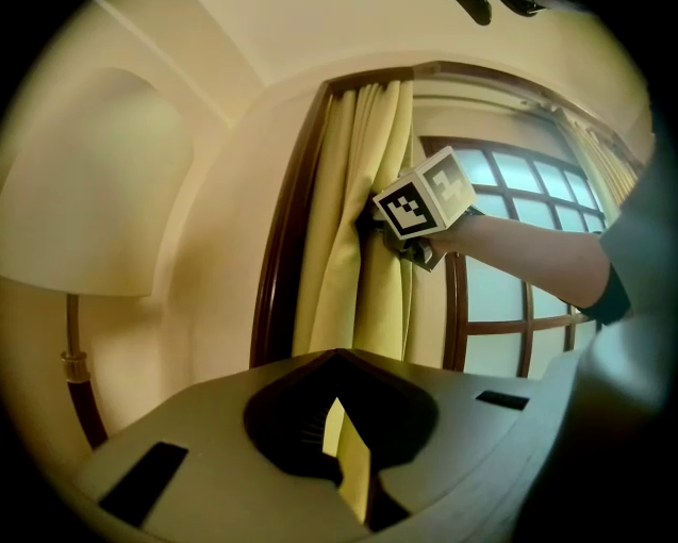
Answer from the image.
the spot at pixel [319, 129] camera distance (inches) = 14.5
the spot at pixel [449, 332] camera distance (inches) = 16.4
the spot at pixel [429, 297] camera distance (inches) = 17.6
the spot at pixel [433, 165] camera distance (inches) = 4.9
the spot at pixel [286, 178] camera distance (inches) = 12.1
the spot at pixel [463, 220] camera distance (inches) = 6.5
